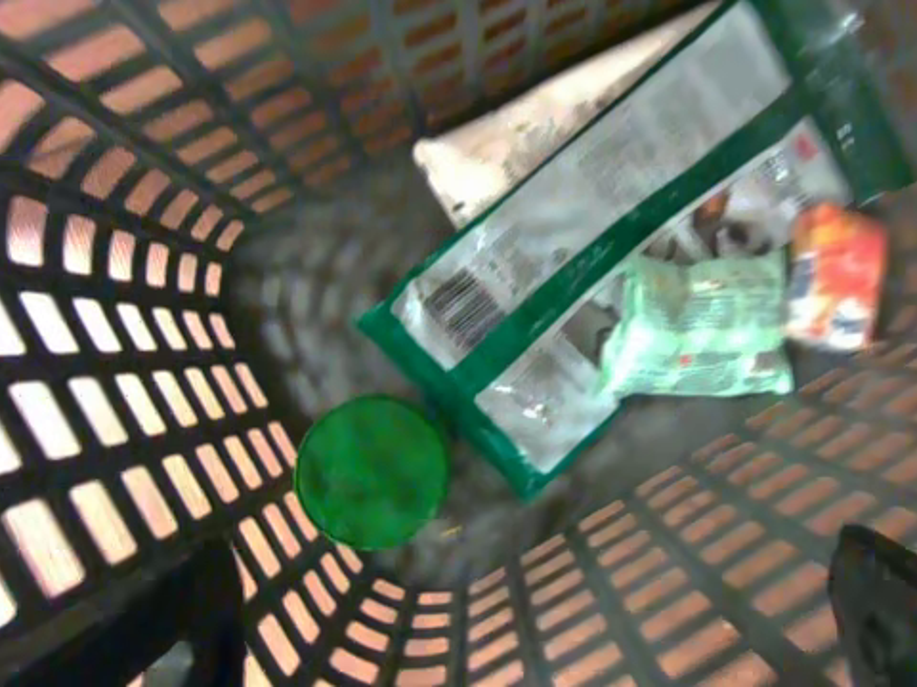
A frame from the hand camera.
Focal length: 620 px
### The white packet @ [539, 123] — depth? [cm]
33.1 cm

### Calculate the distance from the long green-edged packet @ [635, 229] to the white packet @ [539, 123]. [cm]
7.7 cm

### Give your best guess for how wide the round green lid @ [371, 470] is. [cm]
6.6 cm

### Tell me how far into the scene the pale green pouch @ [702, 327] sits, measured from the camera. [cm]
32.1 cm

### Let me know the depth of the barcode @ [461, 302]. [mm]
332 mm

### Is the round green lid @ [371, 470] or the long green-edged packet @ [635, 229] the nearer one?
the round green lid

